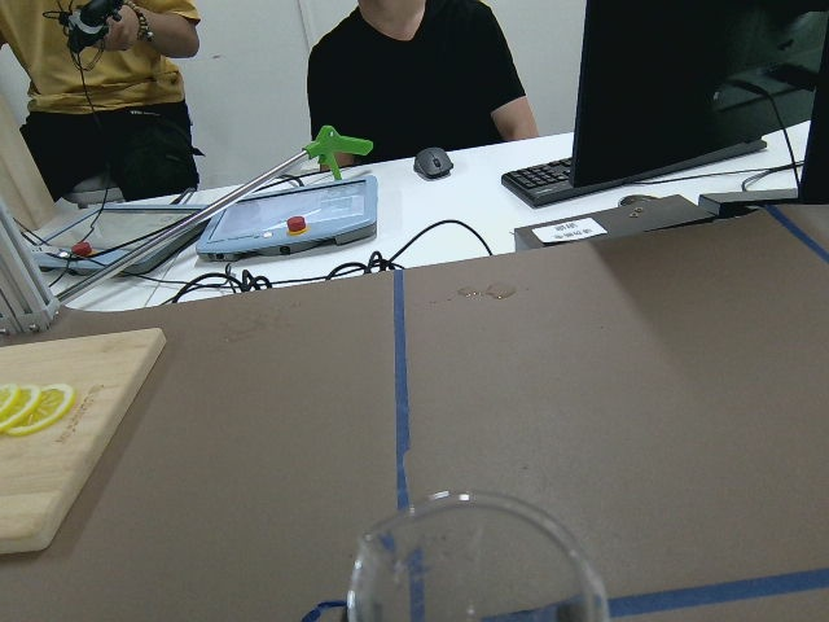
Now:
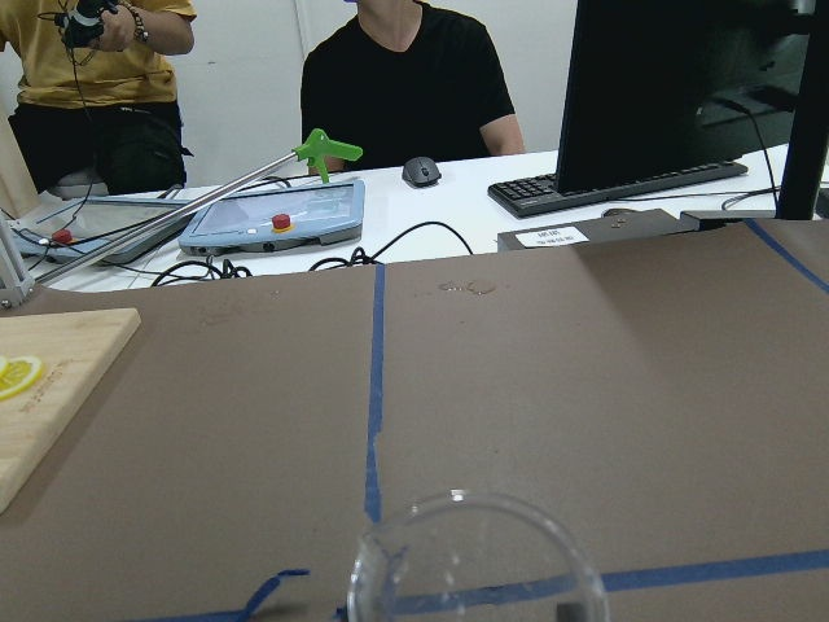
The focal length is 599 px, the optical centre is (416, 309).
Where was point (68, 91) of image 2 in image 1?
[76, 96]
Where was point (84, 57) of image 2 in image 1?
[90, 61]
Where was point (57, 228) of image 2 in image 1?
[76, 241]
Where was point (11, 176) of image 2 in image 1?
[27, 189]
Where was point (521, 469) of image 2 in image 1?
[550, 486]
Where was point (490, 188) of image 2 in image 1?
[503, 177]
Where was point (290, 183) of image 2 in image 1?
[303, 181]
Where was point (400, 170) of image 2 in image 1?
[412, 161]
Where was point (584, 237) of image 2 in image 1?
[603, 229]
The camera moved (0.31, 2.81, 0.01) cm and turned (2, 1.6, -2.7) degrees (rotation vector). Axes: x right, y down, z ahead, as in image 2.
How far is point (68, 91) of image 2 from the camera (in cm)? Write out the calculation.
Match in image 1: (76, 96)
Lens distortion: small
Corrected for the turn = (76, 96) rotated by (-2, -1.6, 2.7) degrees = (68, 100)
Parallax in y = 100 − 91 = 9 px, too small to triangulate
Depth by eye ≈ 150.3 cm
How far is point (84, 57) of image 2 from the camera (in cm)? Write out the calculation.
Match in image 1: (90, 61)
Lens distortion: small
Corrected for the turn = (90, 61) rotated by (-2, -1.6, 2.7) degrees = (84, 66)
Parallax in y = 66 − 57 = 9 px, too small to triangulate
Depth by eye ≈ 148.4 cm
